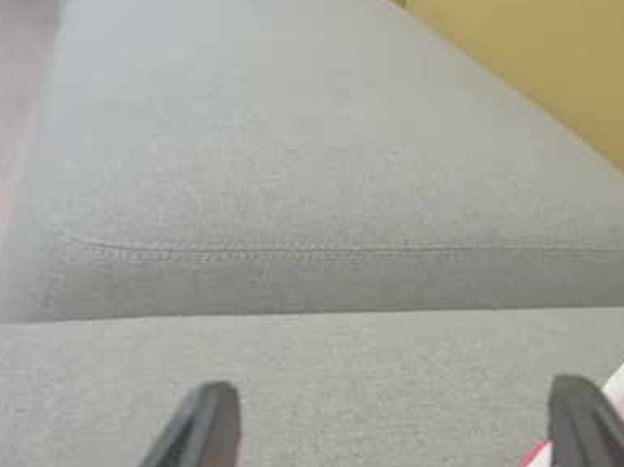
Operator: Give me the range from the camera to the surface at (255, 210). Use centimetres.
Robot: The depth is 58.1 cm.
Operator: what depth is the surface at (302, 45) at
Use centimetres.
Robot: It's about 94.9 cm away.
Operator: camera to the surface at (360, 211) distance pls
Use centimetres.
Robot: Approximately 59.5 cm.
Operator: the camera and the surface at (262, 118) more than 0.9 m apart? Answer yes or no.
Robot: No.
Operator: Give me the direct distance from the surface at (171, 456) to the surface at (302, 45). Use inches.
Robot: 35.0 in or so.
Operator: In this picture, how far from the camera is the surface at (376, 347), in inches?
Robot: About 15.1 in from the camera.
